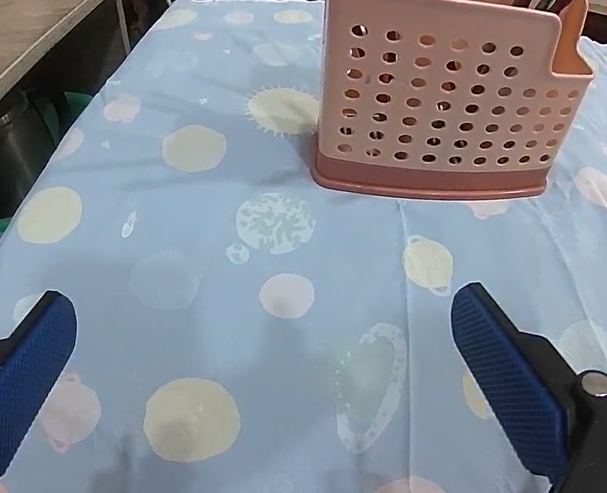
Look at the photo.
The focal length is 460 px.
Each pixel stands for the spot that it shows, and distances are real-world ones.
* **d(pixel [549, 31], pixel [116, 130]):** 32.1 cm
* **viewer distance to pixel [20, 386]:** 7.9 cm
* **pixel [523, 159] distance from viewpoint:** 29.7 cm
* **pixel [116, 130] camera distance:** 34.1 cm
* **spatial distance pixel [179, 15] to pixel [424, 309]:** 43.9 cm
